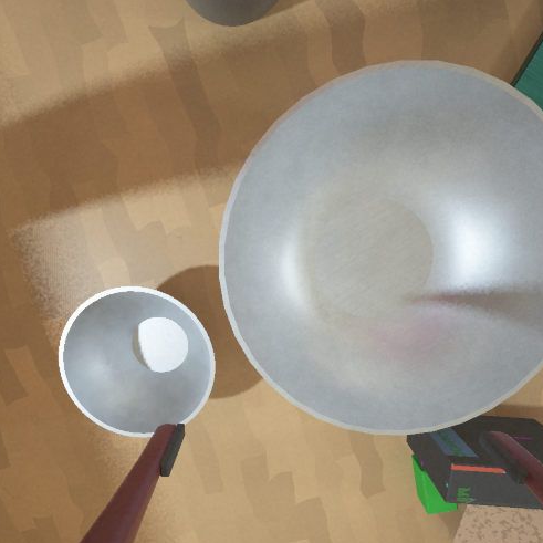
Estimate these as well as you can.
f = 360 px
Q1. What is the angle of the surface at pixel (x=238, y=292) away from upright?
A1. 21°

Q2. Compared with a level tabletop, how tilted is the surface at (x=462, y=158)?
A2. 50°

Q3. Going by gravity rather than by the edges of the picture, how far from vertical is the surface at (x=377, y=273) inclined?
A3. 90°

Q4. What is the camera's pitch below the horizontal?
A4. 86°

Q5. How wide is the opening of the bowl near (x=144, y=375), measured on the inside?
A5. 0.09 m

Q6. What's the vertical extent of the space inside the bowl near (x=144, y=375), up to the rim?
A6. 0.04 m

